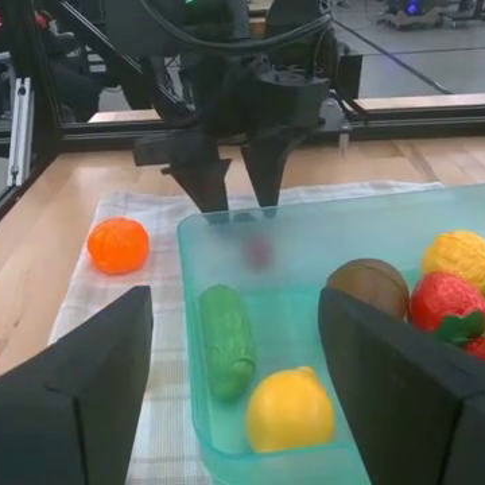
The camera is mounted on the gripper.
### What move in the plane perpendicular to the gripper's axis makes the tool tip face the lemon at pixel [291, 411] head-on?
Right 3.5cm, down 9.3cm

### what's the forward distance to the lemon at pixel [291, 411] from the fingertips along the gripper's axis
6.9cm

### Sideways adjustment for the yellow bumpy fruit at pixel [461, 255]?
Right 16.9cm

### How far from the camera would you say the green vegetable at pixel [228, 338] is?
26.7cm

### right shift needed to reach the orange at pixel [117, 244]? Answer yes or no.
No

### In the direction the gripper is pointing, how far off is the orange at pixel [117, 244]?
24.2cm

### Point the gripper at the green vegetable at pixel [228, 338]: going by the camera picture, up or down?
Down

